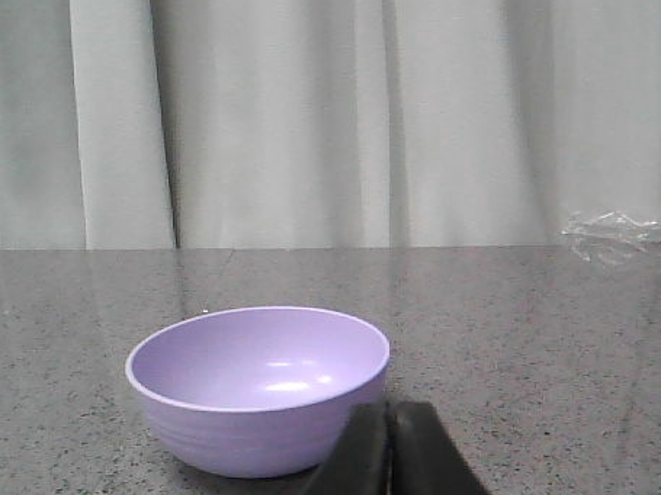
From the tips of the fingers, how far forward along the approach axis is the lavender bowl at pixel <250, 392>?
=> Around 10.4 in to go.
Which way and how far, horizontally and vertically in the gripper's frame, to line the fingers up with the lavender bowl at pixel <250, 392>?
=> The gripper should go 3.1 in to the left and 5.6 in down.
